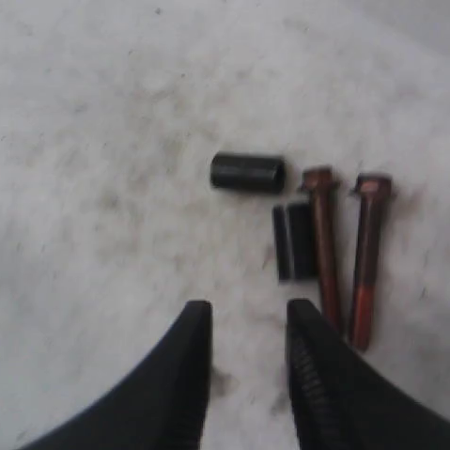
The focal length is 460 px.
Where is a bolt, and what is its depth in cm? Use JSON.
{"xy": [373, 187], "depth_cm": 20.2}
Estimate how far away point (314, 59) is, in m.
0.23
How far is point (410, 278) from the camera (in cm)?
20.6
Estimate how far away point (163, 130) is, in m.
0.25
